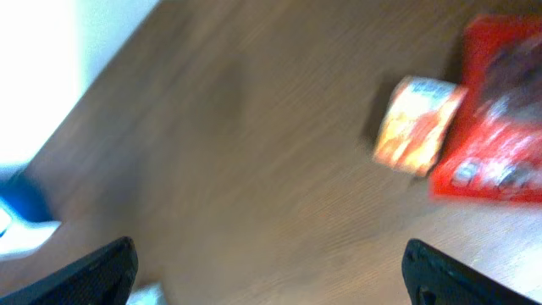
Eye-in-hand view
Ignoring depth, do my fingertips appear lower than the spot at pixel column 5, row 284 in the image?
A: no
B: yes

A

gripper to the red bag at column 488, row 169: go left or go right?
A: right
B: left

A

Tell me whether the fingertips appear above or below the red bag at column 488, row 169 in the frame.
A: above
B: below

B

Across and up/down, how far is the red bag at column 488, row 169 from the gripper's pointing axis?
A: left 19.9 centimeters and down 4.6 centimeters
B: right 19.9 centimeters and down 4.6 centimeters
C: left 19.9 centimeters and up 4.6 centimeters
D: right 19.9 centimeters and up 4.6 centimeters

B

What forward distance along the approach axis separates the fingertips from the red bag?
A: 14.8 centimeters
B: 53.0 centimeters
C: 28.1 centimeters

A

